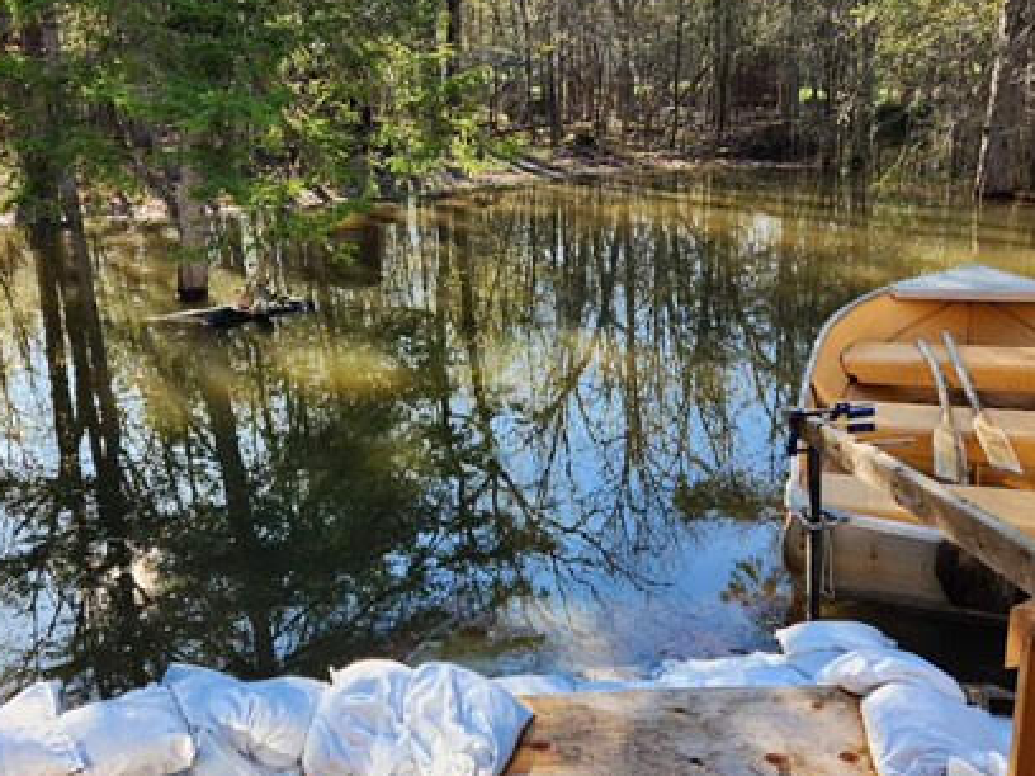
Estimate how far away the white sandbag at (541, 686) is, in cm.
351.6
